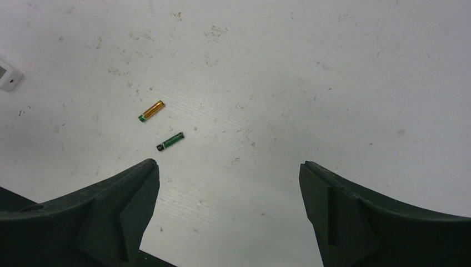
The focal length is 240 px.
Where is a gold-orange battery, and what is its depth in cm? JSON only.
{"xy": [159, 105], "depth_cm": 36.5}
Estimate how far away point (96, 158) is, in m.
0.361
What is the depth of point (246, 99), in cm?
37.7
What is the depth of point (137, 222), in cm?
11.6
